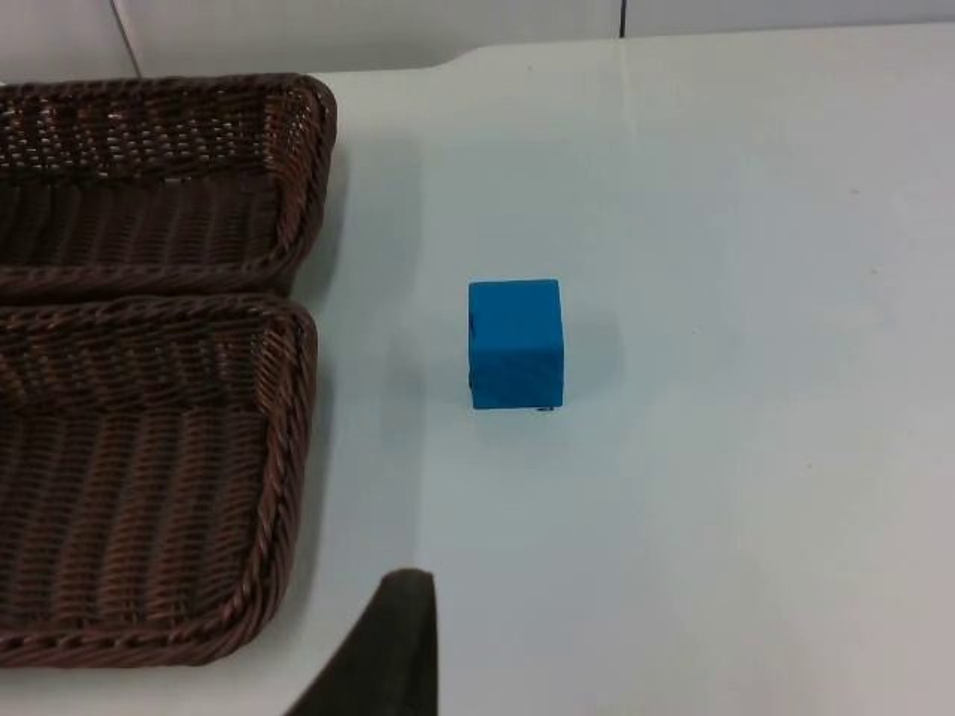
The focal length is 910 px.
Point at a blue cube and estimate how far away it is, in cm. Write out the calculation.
Location: (515, 328)
Edges: (516, 281), (516, 407)
Span in pixels = 407 - 281 = 126 px
Real span ≈ 6.7 cm
Distance from the camera = focal length · real span / span in pixels = 910 · 6.7 / 126 = 48.4 cm
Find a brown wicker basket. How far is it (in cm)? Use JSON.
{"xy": [157, 413], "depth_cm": 48.6}
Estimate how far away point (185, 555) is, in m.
0.43
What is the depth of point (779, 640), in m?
0.39
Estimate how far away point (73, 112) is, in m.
0.60
